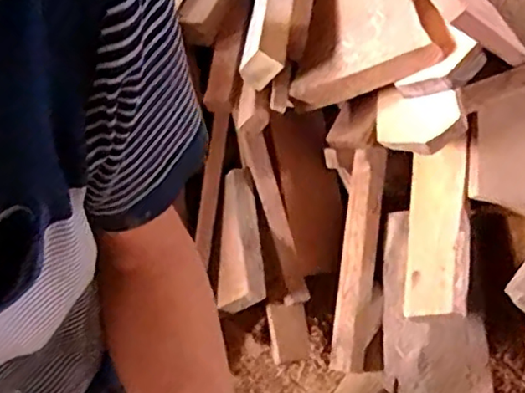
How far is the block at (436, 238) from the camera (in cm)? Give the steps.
Endpoints: (443, 146), (434, 316)
True size ≈ 33.4 cm
Apparent size = sqrt((443 - 434)^2 + (316 - 146)^2) = 170 px
Focal length ≈ 620 px
Depth = focal length * true size / apparent size = 620 * 33.4 / 170 = 121.8 cm
